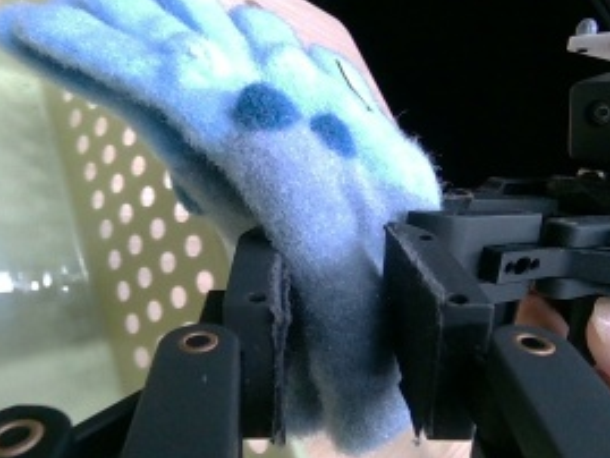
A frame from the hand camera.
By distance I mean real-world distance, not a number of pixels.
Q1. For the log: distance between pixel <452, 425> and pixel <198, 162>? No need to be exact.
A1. ~6 cm

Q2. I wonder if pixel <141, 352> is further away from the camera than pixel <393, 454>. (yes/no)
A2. no

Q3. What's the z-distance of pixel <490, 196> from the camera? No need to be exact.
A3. It's roughly 17 cm from the lens.

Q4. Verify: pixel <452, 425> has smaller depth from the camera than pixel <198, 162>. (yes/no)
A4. yes

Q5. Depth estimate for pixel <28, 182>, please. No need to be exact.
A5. Maybe 23 cm.

